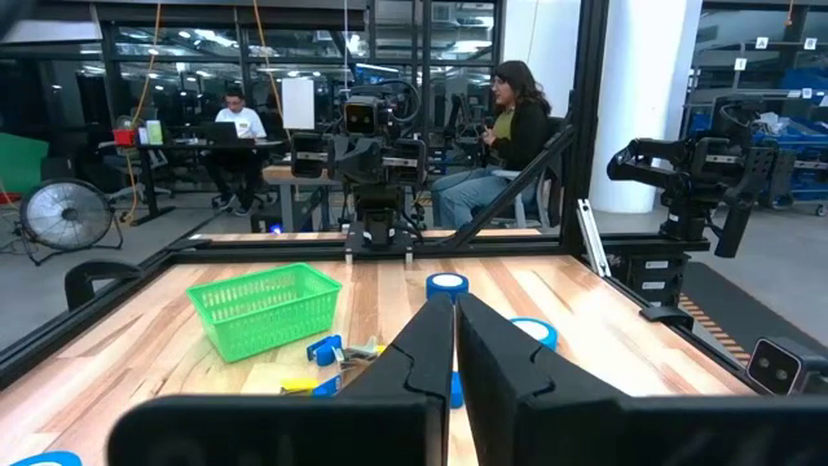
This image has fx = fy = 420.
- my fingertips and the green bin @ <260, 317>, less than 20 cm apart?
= No
